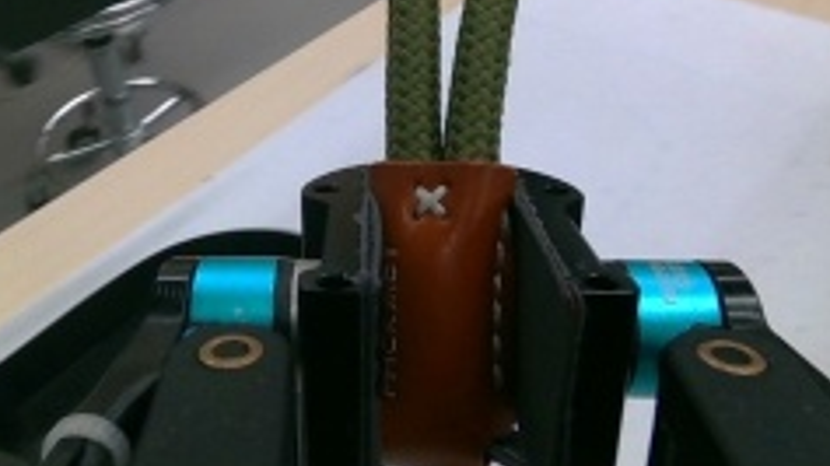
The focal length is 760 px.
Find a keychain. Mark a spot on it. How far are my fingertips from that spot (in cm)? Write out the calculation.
Where the fingertips would meet: pixel (430, 238), depth ≈ 11.2 cm
Keychain: pixel (450, 303), depth ≈ 9.0 cm
Ahead = object depth - fingertip depth = 9.0 - 11.2 = -2.2 cm
Right of the fingertips ≈ 0.0 cm
Down from the fingertips ≈ 0.6 cm
Distance = √(ahead² + right² + down²) = √((-2.2)² + 0.0² + 0.6²) = 2.3 cm
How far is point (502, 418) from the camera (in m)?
0.092
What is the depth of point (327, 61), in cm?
57.9
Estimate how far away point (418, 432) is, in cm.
9.0
